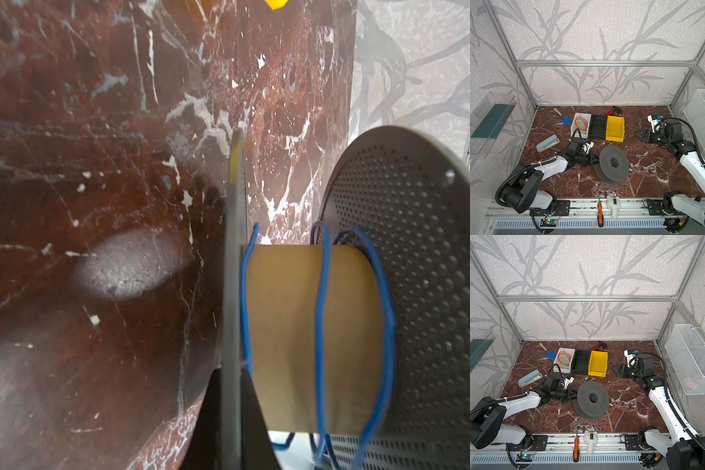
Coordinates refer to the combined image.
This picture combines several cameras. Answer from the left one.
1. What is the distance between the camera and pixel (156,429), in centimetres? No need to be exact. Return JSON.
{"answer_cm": 17}
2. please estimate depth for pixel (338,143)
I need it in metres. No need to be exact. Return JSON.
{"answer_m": 0.50}
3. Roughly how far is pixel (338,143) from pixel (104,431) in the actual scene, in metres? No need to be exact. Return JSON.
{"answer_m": 0.52}
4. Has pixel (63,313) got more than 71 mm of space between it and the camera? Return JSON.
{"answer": true}
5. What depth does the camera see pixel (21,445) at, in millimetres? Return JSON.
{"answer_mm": 107}
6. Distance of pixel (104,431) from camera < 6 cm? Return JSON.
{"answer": false}
